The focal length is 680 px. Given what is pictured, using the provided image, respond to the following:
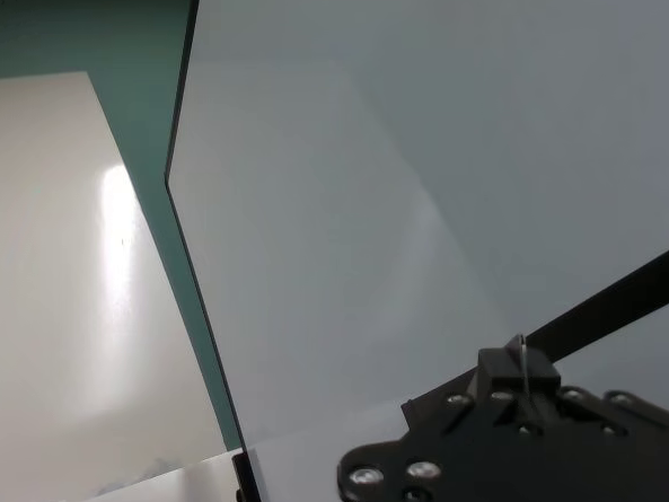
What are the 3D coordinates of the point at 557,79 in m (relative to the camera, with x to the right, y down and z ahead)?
(0.085, -0.065, 0.263)

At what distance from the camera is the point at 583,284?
272 millimetres

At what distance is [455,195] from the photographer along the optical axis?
33.7cm

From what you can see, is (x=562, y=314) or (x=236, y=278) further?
(x=236, y=278)

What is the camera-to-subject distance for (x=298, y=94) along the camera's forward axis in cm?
48.8

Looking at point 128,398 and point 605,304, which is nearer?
point 605,304

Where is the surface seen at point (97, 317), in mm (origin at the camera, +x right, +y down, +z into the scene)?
(-454, 128, 1320)

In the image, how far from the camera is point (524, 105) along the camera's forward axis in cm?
28.2

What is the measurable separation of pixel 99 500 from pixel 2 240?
0.59m

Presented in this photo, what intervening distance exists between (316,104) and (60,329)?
3.254 ft

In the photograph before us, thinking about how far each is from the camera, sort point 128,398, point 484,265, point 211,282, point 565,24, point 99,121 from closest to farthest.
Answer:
point 565,24, point 484,265, point 211,282, point 128,398, point 99,121

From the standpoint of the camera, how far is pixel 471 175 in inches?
12.69

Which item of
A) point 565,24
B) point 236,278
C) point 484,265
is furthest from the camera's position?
point 236,278

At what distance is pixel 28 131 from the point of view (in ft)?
5.06

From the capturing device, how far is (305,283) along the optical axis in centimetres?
54.7

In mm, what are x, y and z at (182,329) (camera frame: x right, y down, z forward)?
(-301, 156, 1354)

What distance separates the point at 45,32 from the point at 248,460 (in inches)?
57.29

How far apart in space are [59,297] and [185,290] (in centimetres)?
28.9

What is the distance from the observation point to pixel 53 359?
1248mm

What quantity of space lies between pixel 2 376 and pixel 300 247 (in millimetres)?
889

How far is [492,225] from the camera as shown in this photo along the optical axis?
315 millimetres

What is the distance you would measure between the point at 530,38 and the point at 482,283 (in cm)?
11.6

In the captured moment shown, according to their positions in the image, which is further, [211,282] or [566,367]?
[211,282]
